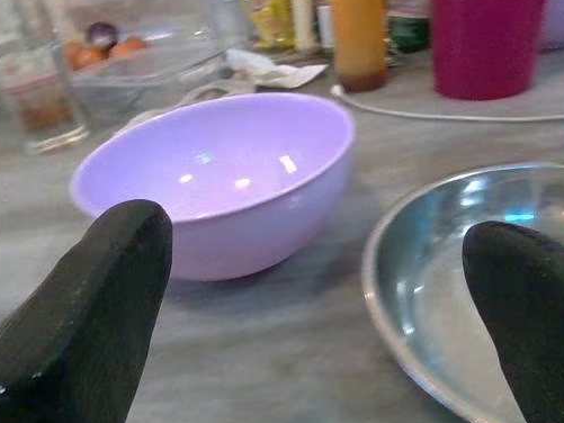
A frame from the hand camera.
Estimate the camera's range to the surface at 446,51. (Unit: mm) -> 386 millimeters
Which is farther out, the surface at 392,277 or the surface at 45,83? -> The surface at 45,83
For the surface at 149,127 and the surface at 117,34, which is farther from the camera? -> The surface at 117,34
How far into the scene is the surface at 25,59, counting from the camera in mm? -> 419 millimeters
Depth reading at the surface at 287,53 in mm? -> 604 millimeters
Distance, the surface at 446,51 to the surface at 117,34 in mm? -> 410 millimeters
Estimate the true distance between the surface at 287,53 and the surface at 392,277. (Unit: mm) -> 474 millimeters
